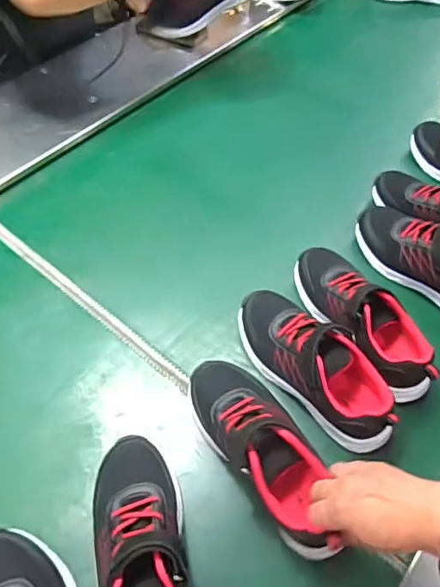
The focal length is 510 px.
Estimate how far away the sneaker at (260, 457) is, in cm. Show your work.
Edge pixels: (199, 365), (341, 550)
Physical span across the line of sight ~ 25.5 cm
Span in pixels = sqrt((341 - 199)**2 + (550 - 365)**2) = 233 px
Depth = focal length * physical span / span in pixels = 510 * 25.5 / 233 = 55.8 cm
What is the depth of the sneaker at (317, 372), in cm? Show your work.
Edge pixels: (243, 300), (391, 435)
Physical span across the line of sight ~ 24.7 cm
Span in pixels = sqrt((391 - 243)**2 + (435 - 300)**2) = 200 px
Depth = focal length * physical span / span in pixels = 510 * 24.7 / 200 = 63.0 cm
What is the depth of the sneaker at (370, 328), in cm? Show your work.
Edge pixels: (301, 253), (430, 385)
Physical span across the line of sight ~ 24.1 cm
Span in pixels = sqrt((430 - 301)**2 + (385 - 253)**2) = 185 px
Depth = focal length * physical span / span in pixels = 510 * 24.1 / 185 = 66.4 cm
